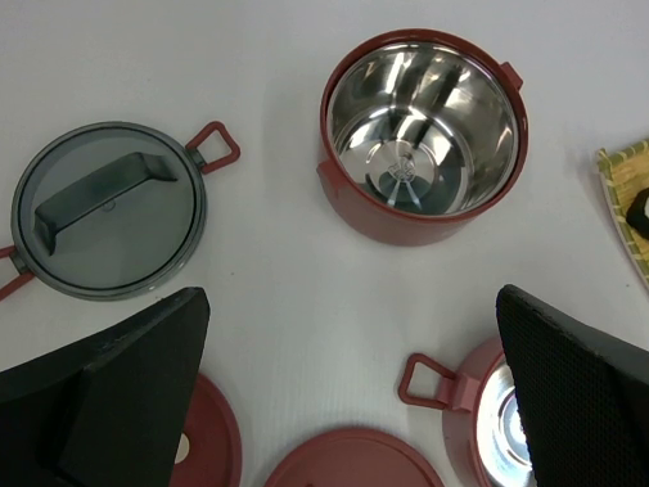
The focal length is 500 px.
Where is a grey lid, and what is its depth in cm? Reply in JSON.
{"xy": [111, 202], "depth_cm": 38.2}
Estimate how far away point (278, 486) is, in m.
0.352
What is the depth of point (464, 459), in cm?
34.9
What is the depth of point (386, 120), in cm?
42.3
